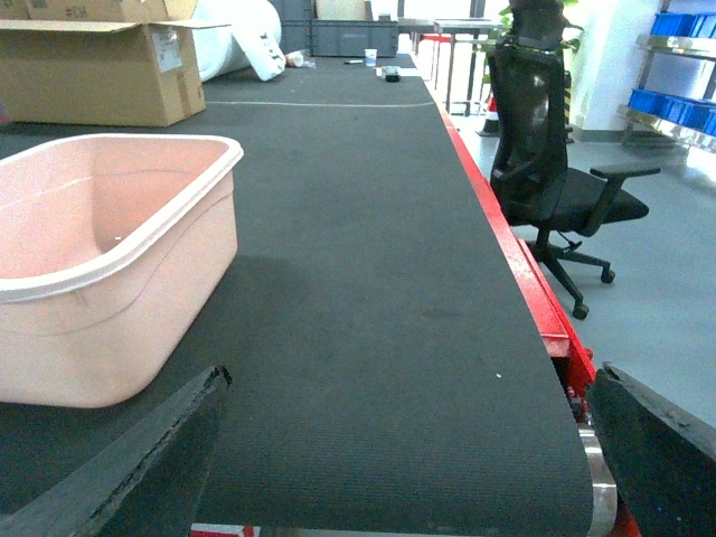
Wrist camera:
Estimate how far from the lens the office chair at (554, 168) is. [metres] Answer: 1.602
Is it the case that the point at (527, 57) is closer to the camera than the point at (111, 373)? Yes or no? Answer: no
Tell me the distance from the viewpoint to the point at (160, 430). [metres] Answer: 0.079
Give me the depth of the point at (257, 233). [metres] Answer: 0.654
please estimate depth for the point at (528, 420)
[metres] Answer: 0.362
